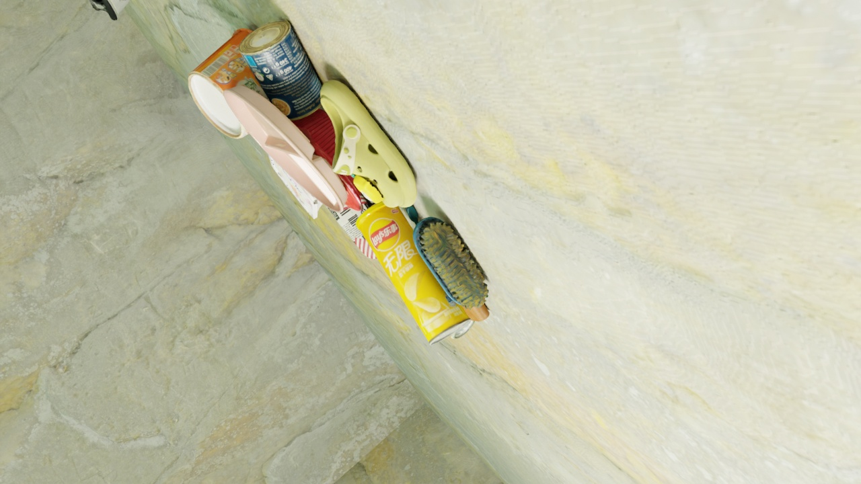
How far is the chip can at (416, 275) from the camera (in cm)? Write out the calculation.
Opposite edges: (371, 205), (455, 338)
Real size across the view ≈ 22.8 cm
Size in the image = sqrt((455 - 371)^2 + (338 - 205)^2) = 157 px
Focal length ≈ 620 px
Depth = focal length * real size / size in the image = 620 * 22.8 / 157 = 90.0 cm
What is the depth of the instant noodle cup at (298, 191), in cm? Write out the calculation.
Opposite edges: (269, 159), (319, 209)
Real size across the view ≈ 13.3 cm
Size in the image = sqrt((319 - 269)^2 + (209 - 159)^2) = 71 px
Depth = focal length * real size / size in the image = 620 * 13.3 / 71 = 116.1 cm
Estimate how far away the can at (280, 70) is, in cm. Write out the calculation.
Opposite edges: (259, 26), (309, 115)
Real size across the view ≈ 13.6 cm
Size in the image = sqrt((309 - 259)^2 + (115 - 26)^2) = 102 px
Depth = focal length * real size / size in the image = 620 * 13.6 / 102 = 82.7 cm
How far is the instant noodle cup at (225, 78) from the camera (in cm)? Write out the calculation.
Opposite edges: (239, 28), (239, 138)
Real size across the view ≈ 17.4 cm
Size in the image = 138 - 28 = 110 px
Depth = focal length * real size / size in the image = 620 * 17.4 / 110 = 98.1 cm
